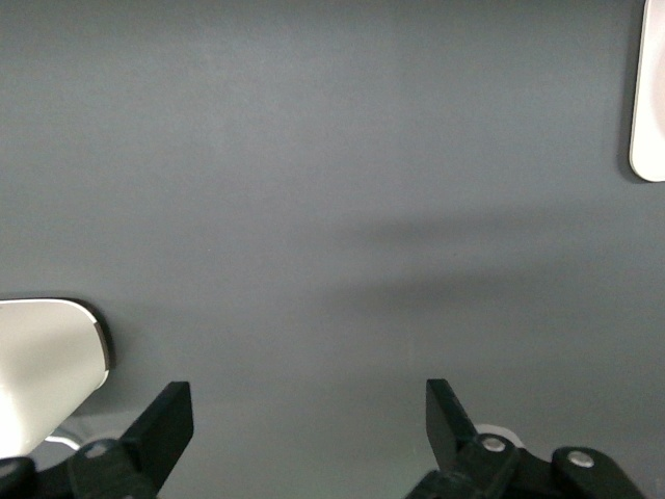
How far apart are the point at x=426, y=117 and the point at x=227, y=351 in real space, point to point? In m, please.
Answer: About 0.393 meters, straight-line.
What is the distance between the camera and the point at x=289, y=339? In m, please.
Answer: It's 0.539 meters away.
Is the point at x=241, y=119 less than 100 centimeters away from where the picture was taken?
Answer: yes
